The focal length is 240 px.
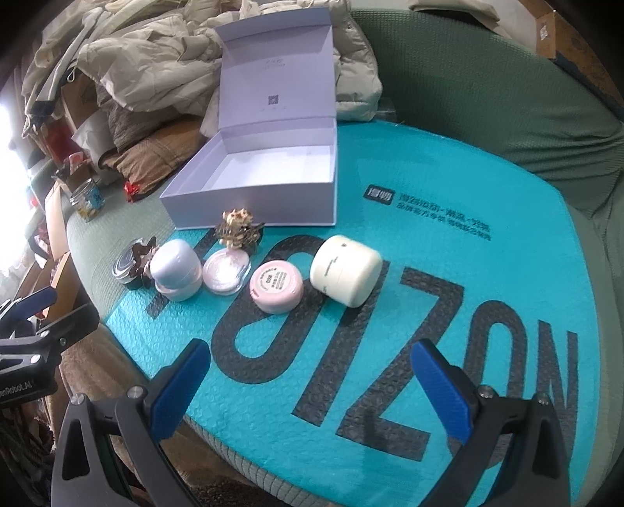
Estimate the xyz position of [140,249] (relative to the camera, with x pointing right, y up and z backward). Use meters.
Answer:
(-0.190, 0.024, -0.222)

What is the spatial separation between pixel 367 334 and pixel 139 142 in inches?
23.10

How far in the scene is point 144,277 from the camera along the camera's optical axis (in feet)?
0.727

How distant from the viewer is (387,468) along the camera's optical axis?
0.126 meters

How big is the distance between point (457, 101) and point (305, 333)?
572 millimetres

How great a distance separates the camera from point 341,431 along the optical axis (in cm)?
15.0

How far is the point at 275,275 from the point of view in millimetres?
217

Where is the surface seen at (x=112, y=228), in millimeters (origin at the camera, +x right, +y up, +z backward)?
(-381, 80, -344)

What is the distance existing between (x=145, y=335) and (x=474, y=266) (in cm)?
36.9

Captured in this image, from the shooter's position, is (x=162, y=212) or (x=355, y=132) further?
(x=355, y=132)

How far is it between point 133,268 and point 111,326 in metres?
0.084

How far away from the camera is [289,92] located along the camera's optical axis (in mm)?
341

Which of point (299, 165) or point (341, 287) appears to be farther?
point (299, 165)

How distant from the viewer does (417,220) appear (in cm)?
27.1

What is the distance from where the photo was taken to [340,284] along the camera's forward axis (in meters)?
0.185

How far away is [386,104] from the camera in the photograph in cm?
46.6

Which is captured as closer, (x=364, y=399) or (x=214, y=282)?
(x=364, y=399)
